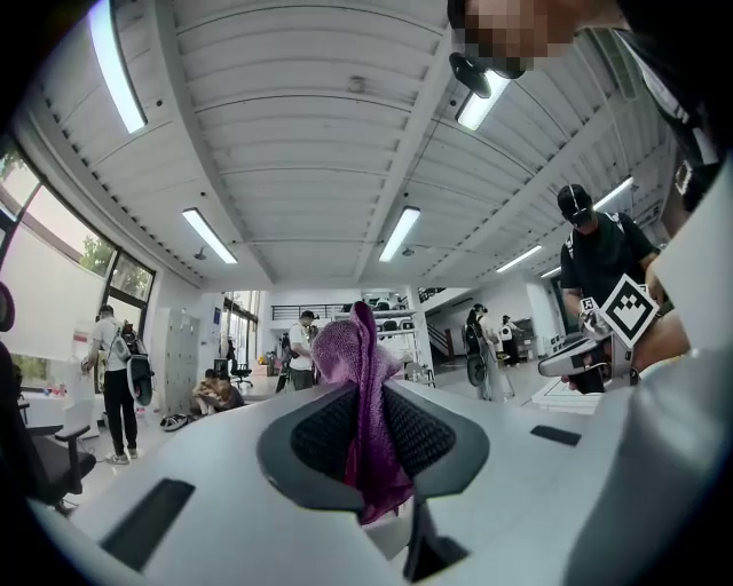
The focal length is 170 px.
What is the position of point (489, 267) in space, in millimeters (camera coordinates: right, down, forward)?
(3532, -780, 4336)

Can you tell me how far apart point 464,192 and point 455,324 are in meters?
4.350

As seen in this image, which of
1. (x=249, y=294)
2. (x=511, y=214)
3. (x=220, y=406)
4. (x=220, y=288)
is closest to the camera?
(x=220, y=406)

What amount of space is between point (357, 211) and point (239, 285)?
316.1cm

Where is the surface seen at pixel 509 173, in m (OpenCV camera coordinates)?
(1.850, -1.575, 1.589)

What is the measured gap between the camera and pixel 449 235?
2.923 m

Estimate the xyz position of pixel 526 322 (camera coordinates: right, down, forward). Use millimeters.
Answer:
(4778, 835, 4066)

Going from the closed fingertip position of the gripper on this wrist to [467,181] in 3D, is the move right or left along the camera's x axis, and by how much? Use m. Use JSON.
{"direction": "right", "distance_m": 1.279}

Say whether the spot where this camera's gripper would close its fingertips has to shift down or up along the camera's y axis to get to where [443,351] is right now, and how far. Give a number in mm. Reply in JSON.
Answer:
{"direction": "down", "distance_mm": 1855}

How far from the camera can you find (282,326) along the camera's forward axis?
4728 millimetres

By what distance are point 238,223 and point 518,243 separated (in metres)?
5.352

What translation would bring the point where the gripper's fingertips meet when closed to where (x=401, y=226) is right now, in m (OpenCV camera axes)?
(0.430, -0.912, 1.955)

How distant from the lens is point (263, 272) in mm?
3092

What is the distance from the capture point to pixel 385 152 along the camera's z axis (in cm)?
146.4

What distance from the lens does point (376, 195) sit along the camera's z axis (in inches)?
78.99

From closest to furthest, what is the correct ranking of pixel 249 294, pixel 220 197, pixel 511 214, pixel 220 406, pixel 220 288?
1. pixel 220 197
2. pixel 220 406
3. pixel 511 214
4. pixel 220 288
5. pixel 249 294

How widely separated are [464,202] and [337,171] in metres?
1.799

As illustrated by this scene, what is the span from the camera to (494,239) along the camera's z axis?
3051mm

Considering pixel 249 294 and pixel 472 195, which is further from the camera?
pixel 249 294

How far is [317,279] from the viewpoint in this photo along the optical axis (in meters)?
3.975

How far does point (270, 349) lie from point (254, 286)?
2.364 m

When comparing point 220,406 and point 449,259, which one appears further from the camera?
point 449,259

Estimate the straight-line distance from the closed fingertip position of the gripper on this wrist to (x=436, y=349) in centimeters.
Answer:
608.0

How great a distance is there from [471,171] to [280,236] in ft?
9.250

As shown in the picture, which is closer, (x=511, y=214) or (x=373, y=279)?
(x=511, y=214)

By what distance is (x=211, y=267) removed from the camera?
2902 millimetres

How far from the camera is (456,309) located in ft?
17.503
